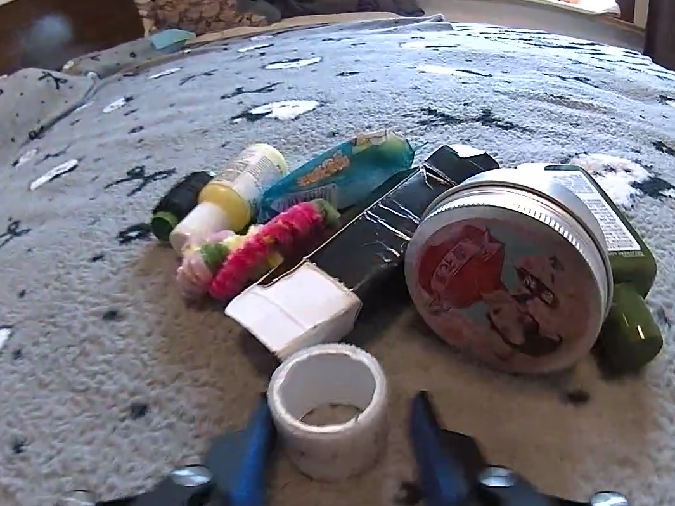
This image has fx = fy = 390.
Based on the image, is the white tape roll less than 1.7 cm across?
No.
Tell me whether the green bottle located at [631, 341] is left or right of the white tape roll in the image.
Right.
